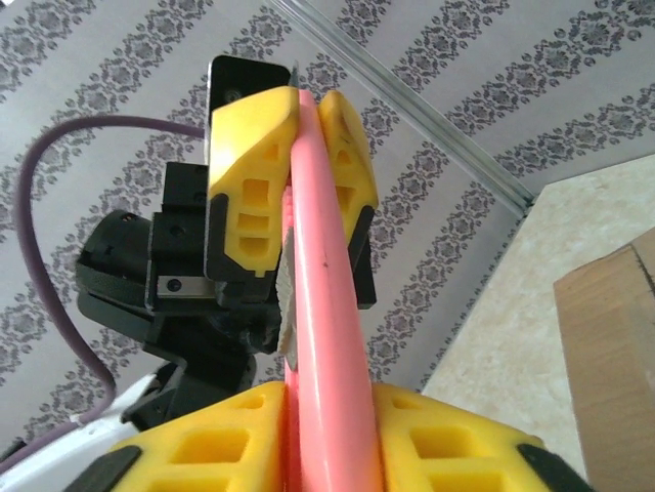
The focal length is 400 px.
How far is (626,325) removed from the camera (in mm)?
260

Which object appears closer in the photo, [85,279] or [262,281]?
[262,281]

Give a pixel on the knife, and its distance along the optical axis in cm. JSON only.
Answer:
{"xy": [322, 267], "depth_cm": 8.8}

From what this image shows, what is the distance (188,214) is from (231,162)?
72 millimetres

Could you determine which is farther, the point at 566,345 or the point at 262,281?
the point at 566,345

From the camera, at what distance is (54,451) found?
0.291 m

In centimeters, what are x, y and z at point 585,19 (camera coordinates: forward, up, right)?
(49.0, 28.3, 31.8)

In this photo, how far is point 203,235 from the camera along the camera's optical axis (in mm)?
179

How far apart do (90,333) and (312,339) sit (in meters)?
0.702

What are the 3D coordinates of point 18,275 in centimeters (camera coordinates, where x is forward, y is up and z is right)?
(63.8, -4.0, -49.5)

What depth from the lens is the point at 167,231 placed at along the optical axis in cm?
17.4

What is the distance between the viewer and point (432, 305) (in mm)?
807

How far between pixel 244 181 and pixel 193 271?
6.9 cm

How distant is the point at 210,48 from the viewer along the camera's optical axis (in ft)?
2.375

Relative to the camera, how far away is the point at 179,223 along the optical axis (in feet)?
0.582

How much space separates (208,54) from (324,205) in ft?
2.437

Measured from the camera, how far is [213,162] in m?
0.125

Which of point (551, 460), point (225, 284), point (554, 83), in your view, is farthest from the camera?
point (554, 83)
